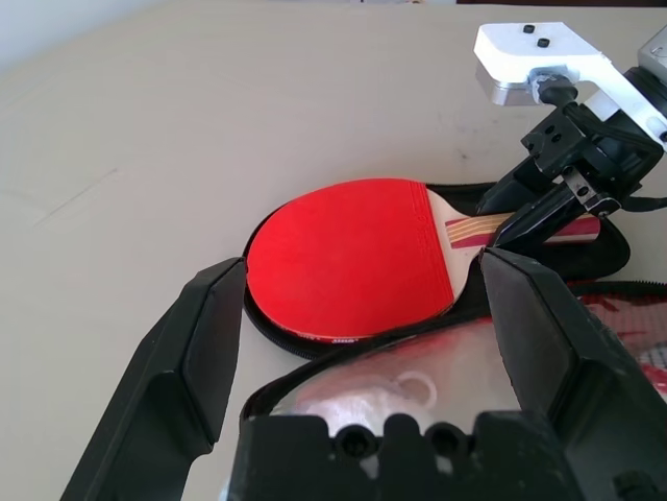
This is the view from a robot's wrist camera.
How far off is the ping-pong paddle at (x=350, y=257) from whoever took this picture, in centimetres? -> 30.6 centimetres
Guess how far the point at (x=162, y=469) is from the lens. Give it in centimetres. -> 7.5 centimetres
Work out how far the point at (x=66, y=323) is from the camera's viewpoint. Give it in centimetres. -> 31.4 centimetres
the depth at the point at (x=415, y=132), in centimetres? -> 45.5 centimetres
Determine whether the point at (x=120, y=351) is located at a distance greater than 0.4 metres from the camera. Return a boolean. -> false
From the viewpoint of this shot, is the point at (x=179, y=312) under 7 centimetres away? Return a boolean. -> false
